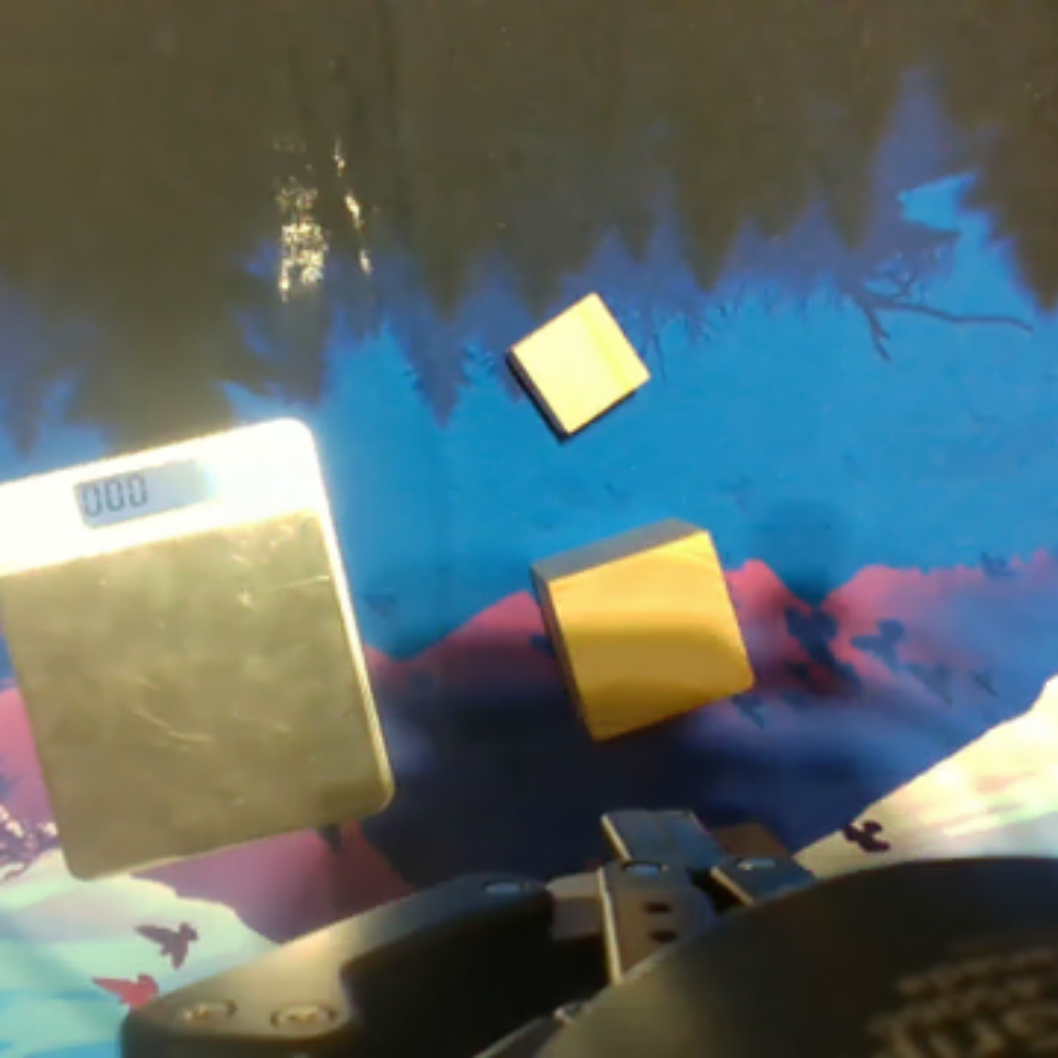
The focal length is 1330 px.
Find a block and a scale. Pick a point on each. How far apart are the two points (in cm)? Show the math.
Block: pixel (636, 598), depth ≈ 37.6 cm
Scale: pixel (160, 553), depth ≈ 40.6 cm
Offset across the image ≈ 14.1 cm
Depth offset = 40.6 - 37.6 = 3.0 cm
Distance = √(offset across the image² + depth offset²) = √(14.1² + 3.0²) = 14.4 cm
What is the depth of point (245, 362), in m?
0.414
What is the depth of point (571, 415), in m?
0.392
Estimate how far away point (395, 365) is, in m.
0.416
